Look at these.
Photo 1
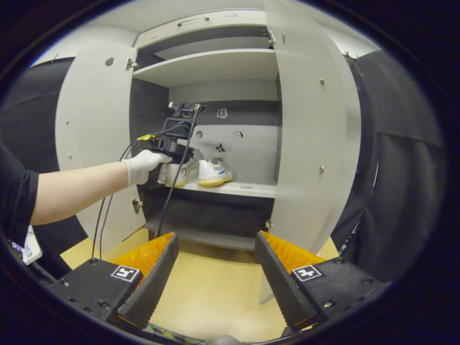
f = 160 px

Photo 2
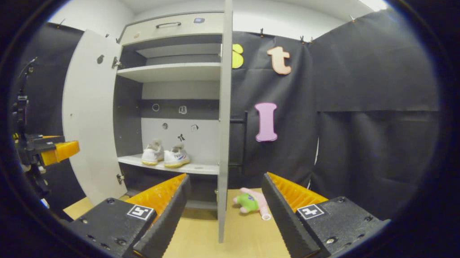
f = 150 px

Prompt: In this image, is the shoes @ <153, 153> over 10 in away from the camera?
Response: yes

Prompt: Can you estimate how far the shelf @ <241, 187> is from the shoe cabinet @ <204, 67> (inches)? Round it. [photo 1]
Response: 18 in

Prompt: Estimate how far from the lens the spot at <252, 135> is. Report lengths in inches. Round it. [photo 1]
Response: 24 in

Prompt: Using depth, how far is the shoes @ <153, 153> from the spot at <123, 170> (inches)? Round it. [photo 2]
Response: 9 in

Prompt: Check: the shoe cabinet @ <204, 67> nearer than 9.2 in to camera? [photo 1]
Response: no

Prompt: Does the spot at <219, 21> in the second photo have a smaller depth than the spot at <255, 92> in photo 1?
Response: yes

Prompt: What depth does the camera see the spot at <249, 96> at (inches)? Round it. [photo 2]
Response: 39 in

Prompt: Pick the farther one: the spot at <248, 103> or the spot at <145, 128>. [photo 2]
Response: the spot at <248, 103>

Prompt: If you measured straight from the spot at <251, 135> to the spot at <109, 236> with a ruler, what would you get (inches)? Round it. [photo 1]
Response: 26 in

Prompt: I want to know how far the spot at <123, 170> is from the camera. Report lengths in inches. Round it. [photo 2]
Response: 21 in

